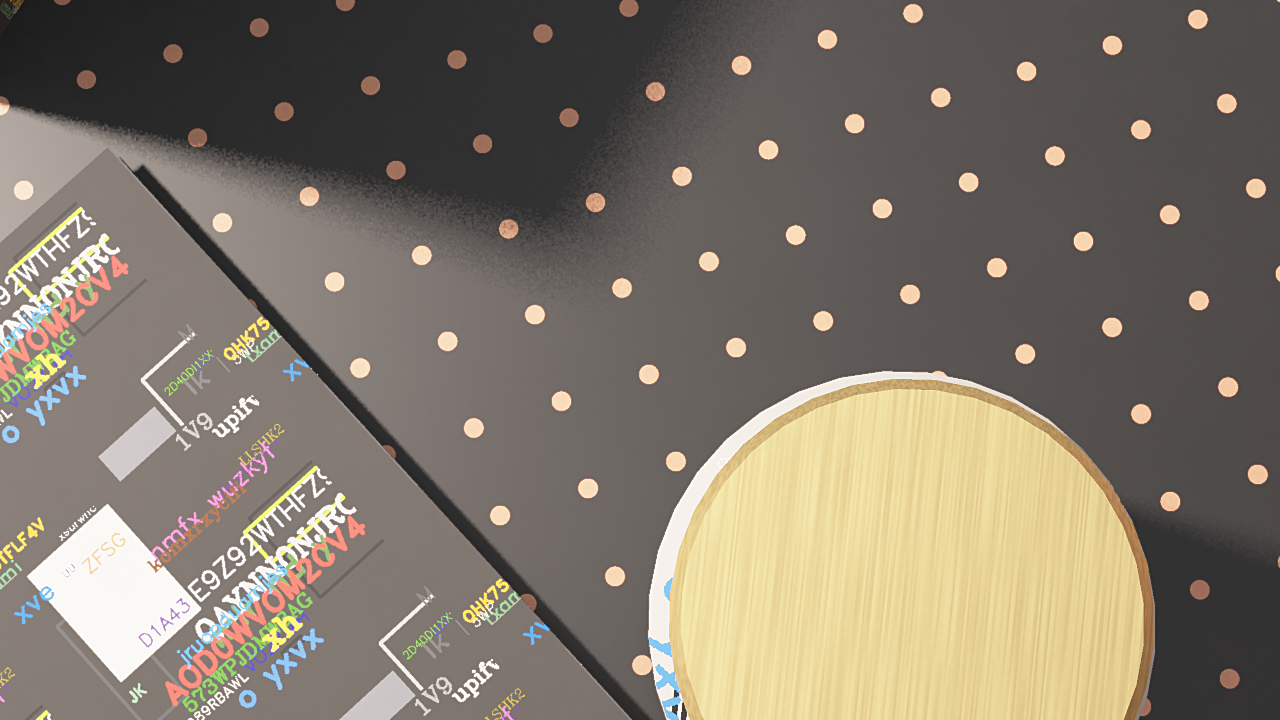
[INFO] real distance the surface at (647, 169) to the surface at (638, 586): 3.5 inches.
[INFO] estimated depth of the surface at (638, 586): 22.7 inches.
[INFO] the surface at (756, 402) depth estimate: 22.9 inches.
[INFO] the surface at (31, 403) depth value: 22.5 inches.
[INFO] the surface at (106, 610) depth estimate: 22.3 inches.
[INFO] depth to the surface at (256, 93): 23.3 inches.
